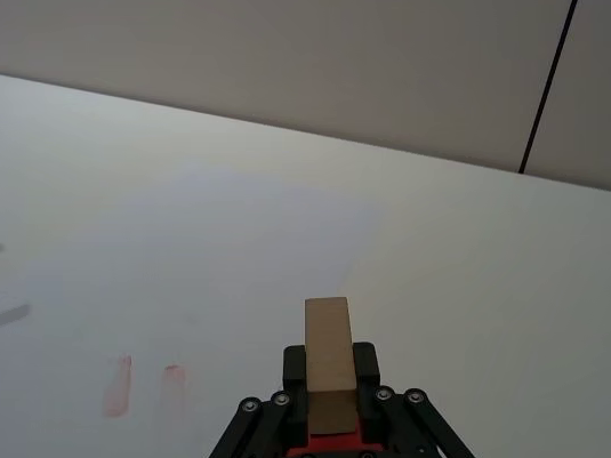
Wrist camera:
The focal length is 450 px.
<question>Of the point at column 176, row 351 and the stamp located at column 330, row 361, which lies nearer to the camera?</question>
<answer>the stamp located at column 330, row 361</answer>
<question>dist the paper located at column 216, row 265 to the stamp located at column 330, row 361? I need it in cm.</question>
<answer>18 cm</answer>
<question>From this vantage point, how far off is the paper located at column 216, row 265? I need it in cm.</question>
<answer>32 cm</answer>
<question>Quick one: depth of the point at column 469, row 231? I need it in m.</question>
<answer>0.36 m</answer>
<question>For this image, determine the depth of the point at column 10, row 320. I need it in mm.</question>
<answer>278 mm</answer>
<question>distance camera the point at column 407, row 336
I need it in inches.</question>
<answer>11 in</answer>
